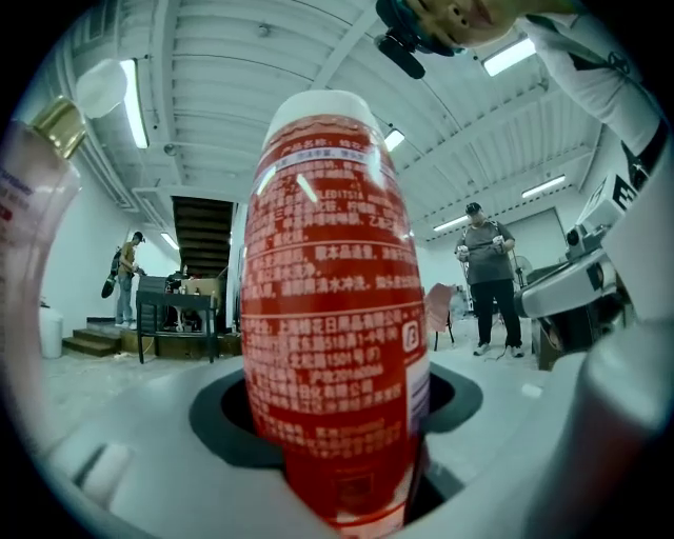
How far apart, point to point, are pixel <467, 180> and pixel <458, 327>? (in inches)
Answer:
118.3 inches.
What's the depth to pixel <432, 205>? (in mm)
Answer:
3422 millimetres.
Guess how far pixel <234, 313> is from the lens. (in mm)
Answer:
2331 millimetres.
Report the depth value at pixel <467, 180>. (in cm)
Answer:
243.4 centimetres.
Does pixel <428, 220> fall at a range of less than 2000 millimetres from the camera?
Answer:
No.
